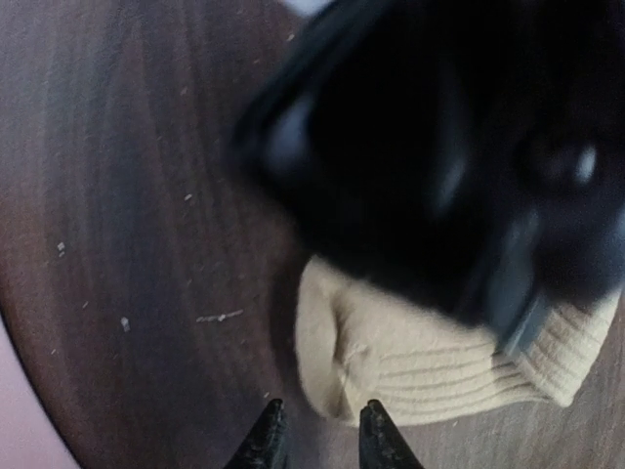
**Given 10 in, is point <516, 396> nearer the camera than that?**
Yes.

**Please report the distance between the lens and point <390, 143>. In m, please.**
0.110

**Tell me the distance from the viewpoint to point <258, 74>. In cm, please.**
11.1

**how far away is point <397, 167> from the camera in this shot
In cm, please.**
10.9

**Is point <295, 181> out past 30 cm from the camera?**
No.

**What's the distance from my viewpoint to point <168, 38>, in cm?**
11.2

